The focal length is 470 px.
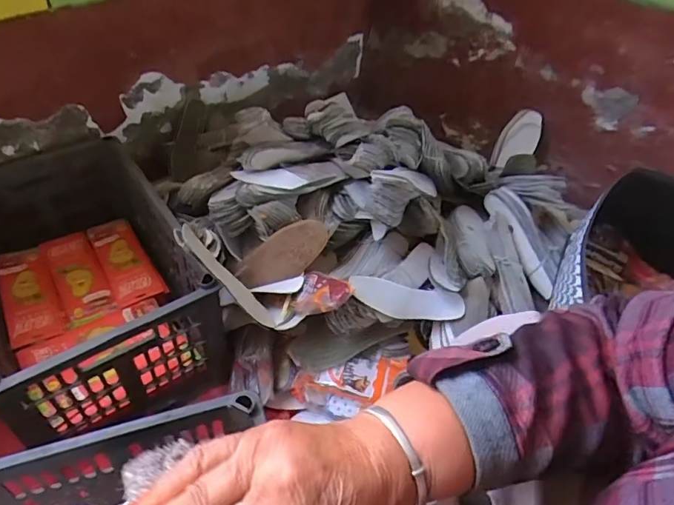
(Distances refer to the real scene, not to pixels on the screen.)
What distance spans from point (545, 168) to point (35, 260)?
124.6 cm

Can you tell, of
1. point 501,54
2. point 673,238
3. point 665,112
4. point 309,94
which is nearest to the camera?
point 673,238

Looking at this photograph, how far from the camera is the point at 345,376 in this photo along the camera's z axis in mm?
804

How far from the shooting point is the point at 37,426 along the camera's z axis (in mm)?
660

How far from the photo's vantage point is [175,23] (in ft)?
3.968

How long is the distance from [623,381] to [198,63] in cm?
139.8

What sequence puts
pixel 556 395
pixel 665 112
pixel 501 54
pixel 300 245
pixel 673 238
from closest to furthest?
pixel 556 395
pixel 300 245
pixel 673 238
pixel 665 112
pixel 501 54

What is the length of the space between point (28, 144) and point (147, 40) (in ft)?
1.661

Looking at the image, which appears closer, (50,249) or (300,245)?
(300,245)

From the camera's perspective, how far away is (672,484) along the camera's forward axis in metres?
0.232

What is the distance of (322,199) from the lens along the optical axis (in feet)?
3.092

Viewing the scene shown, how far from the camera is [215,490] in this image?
21.8 centimetres

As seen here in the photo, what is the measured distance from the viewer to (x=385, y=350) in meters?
0.819

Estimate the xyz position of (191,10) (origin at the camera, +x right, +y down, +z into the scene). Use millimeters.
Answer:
(-367, -610, 1169)

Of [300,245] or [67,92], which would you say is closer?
[300,245]

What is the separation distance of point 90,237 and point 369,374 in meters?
0.684

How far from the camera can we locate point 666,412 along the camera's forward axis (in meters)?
0.281

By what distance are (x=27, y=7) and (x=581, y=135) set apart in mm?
1227

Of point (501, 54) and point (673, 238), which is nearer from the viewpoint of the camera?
point (673, 238)

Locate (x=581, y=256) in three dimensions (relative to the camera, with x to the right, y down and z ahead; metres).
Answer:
(0.318, 0.005, 0.645)

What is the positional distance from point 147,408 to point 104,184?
494mm

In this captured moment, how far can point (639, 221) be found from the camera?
2.872 ft

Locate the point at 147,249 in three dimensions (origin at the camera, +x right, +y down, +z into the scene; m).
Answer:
(-0.414, -0.007, 1.007)
